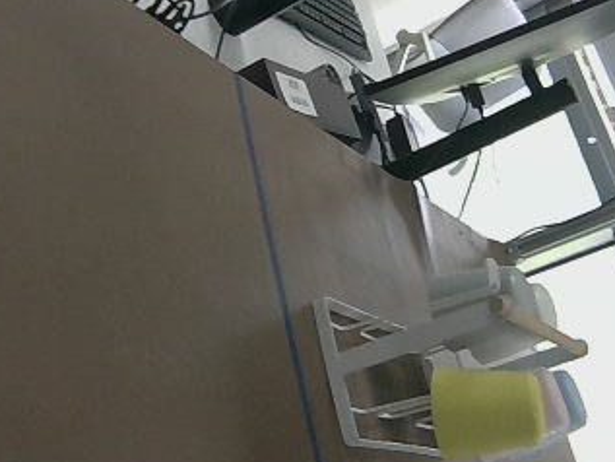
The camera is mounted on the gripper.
(1) Report the depth value at the surface at [119, 348]. Answer in a sentence.
Solution: The camera is 57.5 cm from the surface at [119, 348].
(2) How much further from the lens than the surface at [18, 195] is the surface at [96, 156]? Tell me briefly.
Solution: Close to 8.3 cm.
(3) The surface at [282, 72] — depth? Tell me briefly.
Solution: 108.2 cm, roughly.
(4) the depth at the surface at [373, 255]? Tell me briefly.
Solution: Maybe 101.0 cm.
(5) Identify whichever of the surface at [470, 129] and the surface at [348, 278] lies farther from the camera. Tell me briefly.
Solution: The surface at [470, 129], by depth.
